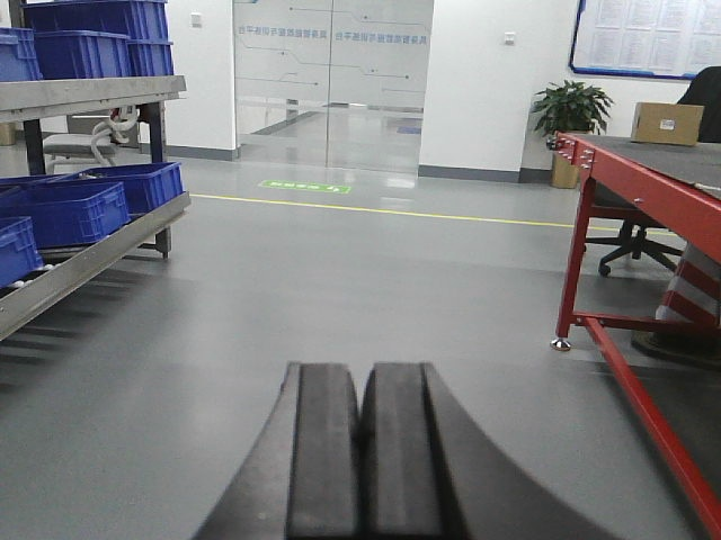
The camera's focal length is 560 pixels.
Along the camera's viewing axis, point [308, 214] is 368 centimeters out.
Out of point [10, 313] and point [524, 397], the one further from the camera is point [524, 397].
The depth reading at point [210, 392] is 171 centimeters.
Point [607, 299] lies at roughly 256 centimeters from the camera.
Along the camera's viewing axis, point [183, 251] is 288 centimeters out.
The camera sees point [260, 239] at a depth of 314 centimeters.
